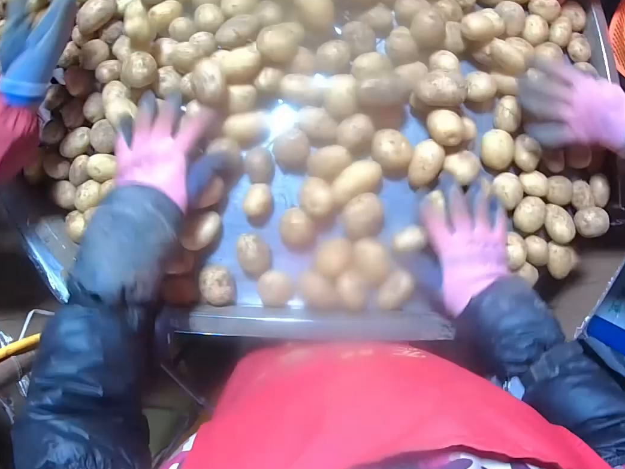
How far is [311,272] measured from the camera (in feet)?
1.501

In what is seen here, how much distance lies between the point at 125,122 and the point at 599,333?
3.730ft

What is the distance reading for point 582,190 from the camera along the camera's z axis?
0.434m

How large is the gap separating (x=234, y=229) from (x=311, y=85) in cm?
20.8

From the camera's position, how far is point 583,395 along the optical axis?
9.75 inches

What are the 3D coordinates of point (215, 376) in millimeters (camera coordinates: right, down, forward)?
(-195, 268, 664)

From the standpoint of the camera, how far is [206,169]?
406mm

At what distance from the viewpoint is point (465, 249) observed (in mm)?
404

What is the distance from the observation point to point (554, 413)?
0.265m

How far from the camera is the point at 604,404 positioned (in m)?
0.227

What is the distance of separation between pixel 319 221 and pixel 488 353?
250 mm

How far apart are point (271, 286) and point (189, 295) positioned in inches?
4.45

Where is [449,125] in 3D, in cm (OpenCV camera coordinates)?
(16.0, -13.5, 40.9)

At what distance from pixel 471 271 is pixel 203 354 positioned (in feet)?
1.771

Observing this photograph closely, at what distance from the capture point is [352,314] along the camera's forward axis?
454 millimetres

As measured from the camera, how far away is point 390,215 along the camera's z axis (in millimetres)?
485

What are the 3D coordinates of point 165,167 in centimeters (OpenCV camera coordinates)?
(-15.6, -7.3, 36.7)
